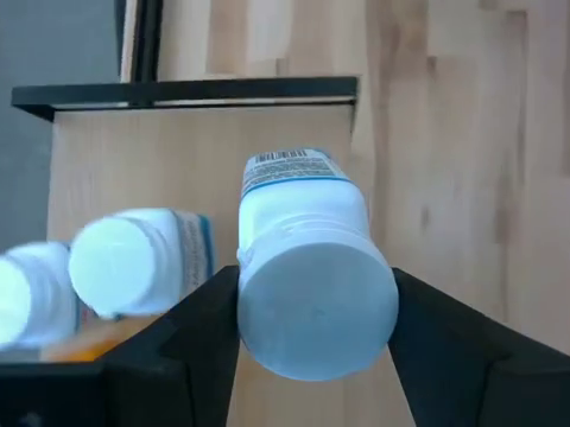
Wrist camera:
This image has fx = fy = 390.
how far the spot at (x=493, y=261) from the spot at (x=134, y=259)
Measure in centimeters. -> roughly 31.6 centimetres
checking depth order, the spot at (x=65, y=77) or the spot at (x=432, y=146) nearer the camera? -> the spot at (x=432, y=146)
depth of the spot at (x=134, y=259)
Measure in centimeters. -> roughly 15.4 centimetres
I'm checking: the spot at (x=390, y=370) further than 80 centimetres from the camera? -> no
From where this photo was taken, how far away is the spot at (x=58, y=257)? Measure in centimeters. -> roughly 18.3 centimetres
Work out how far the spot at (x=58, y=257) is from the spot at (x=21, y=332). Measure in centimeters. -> roughly 3.7 centimetres
